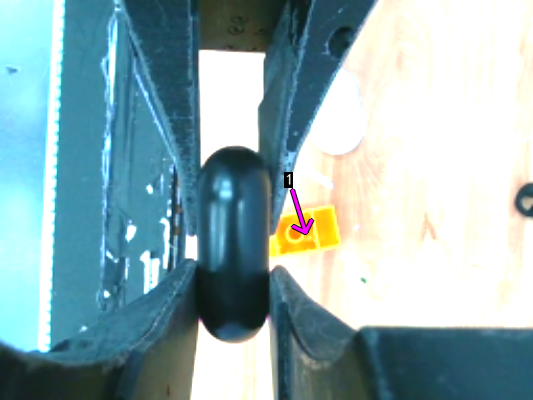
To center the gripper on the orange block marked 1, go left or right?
right
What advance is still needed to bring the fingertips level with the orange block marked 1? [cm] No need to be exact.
11 cm
